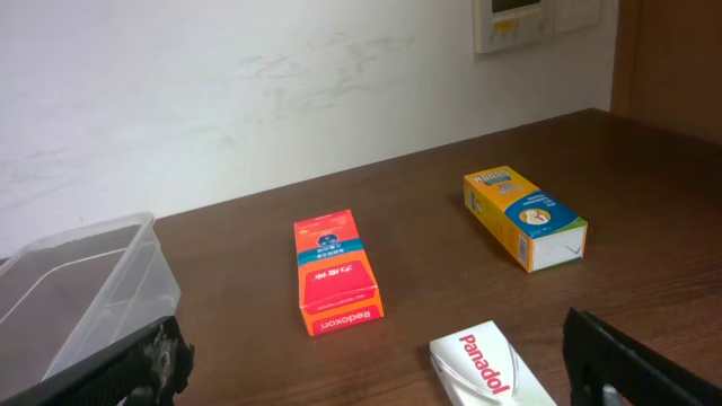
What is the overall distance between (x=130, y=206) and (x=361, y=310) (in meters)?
0.497

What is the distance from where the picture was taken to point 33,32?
0.486m

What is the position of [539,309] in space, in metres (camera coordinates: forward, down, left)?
(0.304, 0.090, -0.152)

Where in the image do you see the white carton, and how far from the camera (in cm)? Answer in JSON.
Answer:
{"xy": [490, 367], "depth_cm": 24.3}

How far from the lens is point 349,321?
32.6 cm

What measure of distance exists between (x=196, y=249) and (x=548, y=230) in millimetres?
434

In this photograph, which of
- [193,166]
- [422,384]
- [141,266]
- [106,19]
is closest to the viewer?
[422,384]

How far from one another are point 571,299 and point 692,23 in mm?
506

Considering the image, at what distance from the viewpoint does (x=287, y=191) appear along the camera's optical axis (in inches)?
24.41

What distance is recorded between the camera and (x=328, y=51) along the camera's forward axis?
0.567 meters

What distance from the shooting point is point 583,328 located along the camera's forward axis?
83 mm

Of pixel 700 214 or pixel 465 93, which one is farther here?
pixel 465 93

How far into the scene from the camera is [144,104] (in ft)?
1.803

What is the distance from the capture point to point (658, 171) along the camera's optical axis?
17.69 inches

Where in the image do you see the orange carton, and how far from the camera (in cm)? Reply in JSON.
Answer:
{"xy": [335, 276], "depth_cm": 33.2}

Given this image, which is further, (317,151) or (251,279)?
(317,151)

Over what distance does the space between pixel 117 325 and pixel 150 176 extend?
374 millimetres

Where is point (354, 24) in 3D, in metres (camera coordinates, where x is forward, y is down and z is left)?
(0.557, -0.271, 0.004)

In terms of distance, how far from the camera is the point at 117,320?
0.947ft
